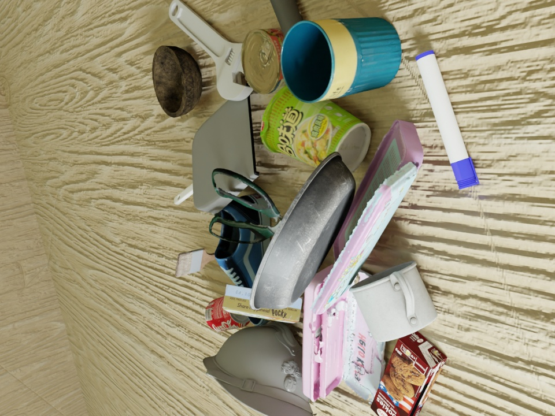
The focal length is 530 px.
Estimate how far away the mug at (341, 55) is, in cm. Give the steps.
Edges: (281, 59), (401, 59)
True size ≈ 13.2 cm
Size in pixels = 401 − 281 = 120 px
Depth = focal length × true size ÷ size in pixels = 530 × 13.2 ÷ 120 = 58.3 cm
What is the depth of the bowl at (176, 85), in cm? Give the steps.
Edges: (175, 46), (175, 117)
True size ≈ 12.4 cm
Size in pixels = 117 − 46 = 71 px
Depth = focal length × true size ÷ size in pixels = 530 × 12.4 ÷ 71 = 92.6 cm
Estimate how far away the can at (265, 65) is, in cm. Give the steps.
Edges: (262, 29), (262, 94)
True size ≈ 8.8 cm
Size in pixels = 94 − 29 = 65 px
Depth = focal length × true size ÷ size in pixels = 530 × 8.8 ÷ 65 = 71.8 cm
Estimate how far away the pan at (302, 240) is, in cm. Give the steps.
Edges: (339, 155), (256, 309)
True size ≈ 21.3 cm
Size in pixels = √((339 − 256)² + (309 − 155)²) = 175 px
Depth = focal length × true size ÷ size in pixels = 530 × 21.3 ÷ 175 = 64.5 cm
